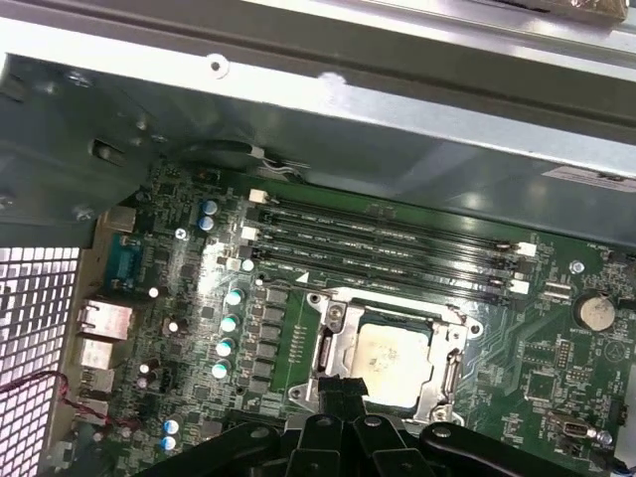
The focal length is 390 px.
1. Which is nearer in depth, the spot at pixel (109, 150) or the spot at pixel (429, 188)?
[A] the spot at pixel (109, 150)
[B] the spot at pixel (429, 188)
[A]
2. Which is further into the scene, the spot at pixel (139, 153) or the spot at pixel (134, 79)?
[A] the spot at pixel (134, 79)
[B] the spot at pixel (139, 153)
[B]
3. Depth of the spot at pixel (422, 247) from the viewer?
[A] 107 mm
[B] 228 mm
[B]
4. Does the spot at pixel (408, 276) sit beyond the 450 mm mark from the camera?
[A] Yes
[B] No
[B]
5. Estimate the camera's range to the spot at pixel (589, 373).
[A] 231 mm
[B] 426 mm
[A]
